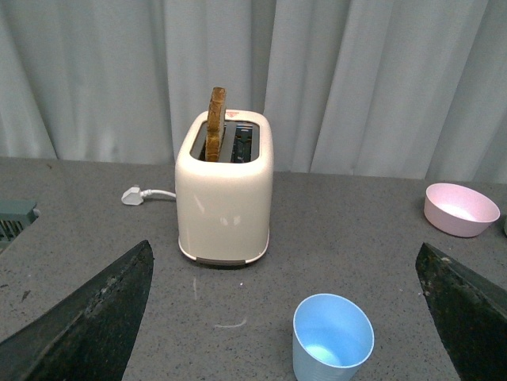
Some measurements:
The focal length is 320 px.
The blue cup, relative to the gripper: left side or right side?
Options: left | right
right
Would the hand remain short of the blue cup following a 8 cm forward move along its axis?
Options: Yes | No
Yes
Which direction along the image's vertical axis must the gripper shift to point at the blue cup?
Options: up | down
down
